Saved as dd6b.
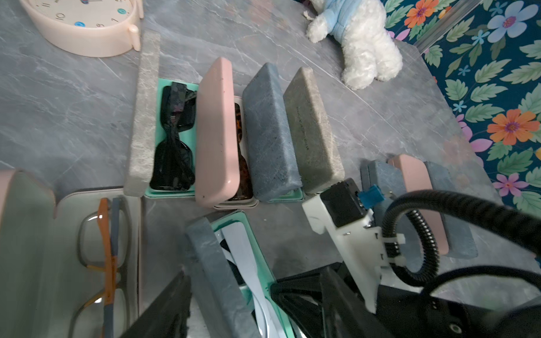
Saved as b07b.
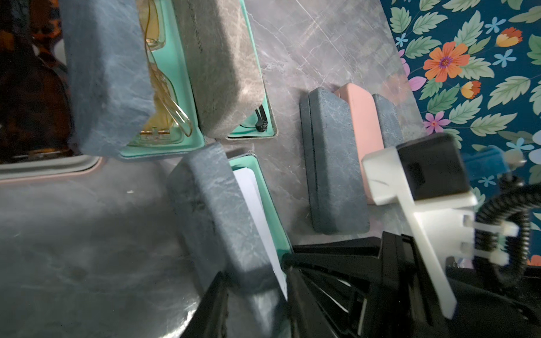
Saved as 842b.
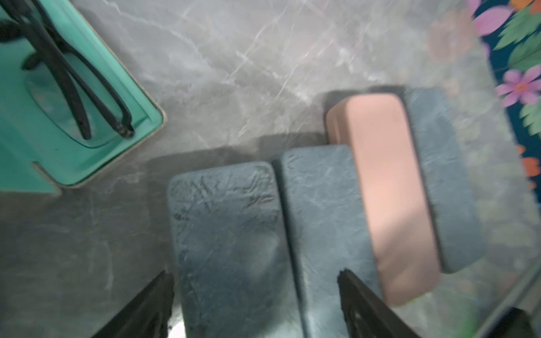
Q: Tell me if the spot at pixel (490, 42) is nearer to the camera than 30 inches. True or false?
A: True.
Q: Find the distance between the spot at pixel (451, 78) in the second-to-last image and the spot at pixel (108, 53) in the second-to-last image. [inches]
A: 28.9 inches.
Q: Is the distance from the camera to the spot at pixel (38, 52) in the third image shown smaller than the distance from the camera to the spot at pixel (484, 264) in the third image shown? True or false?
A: True.
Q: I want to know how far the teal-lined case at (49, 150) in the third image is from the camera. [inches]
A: 4.1 inches.
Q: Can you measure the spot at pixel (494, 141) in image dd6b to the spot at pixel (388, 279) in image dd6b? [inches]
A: 28.0 inches.
